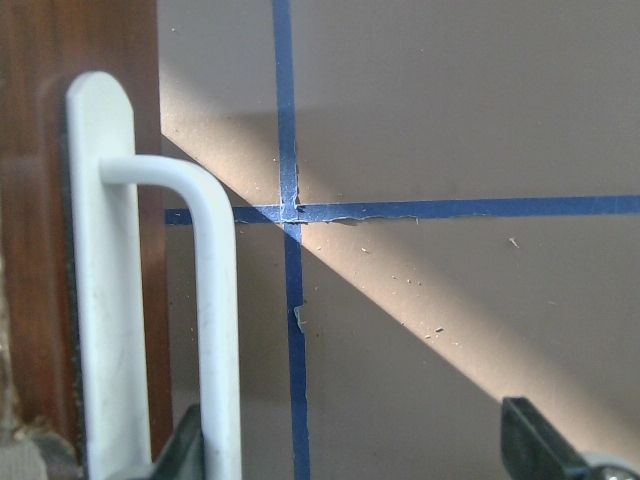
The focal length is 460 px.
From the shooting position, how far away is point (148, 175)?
0.387ft

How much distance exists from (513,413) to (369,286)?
134 mm

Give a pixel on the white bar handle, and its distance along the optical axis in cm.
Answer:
(216, 299), 11.7 cm

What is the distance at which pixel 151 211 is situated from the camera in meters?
0.150

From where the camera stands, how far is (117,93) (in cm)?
12.9

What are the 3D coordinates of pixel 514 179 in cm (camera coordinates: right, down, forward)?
(10.2, -3.3, 24.7)

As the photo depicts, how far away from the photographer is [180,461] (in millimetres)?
112

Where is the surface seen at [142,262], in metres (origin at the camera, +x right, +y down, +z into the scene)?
(-0.056, 0.006, 0.146)

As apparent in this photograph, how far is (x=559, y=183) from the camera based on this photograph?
0.243 m

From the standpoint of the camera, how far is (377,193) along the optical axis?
258 millimetres

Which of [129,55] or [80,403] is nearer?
[80,403]

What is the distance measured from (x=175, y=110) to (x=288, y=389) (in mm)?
177

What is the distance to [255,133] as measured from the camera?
26.5 centimetres

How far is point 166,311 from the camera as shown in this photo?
0.162 metres

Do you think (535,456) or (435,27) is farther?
(435,27)

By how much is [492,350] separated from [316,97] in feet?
0.560

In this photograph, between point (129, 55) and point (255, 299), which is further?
point (255, 299)

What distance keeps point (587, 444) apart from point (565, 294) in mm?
85
